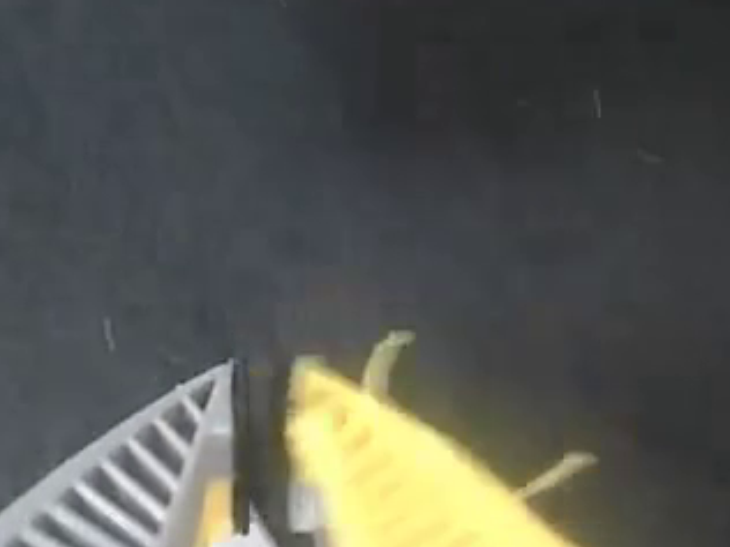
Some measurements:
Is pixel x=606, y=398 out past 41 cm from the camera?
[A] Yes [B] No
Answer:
[B]
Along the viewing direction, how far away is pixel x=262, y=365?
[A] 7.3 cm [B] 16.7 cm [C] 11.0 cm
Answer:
[B]
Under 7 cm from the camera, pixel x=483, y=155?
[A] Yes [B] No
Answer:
[B]
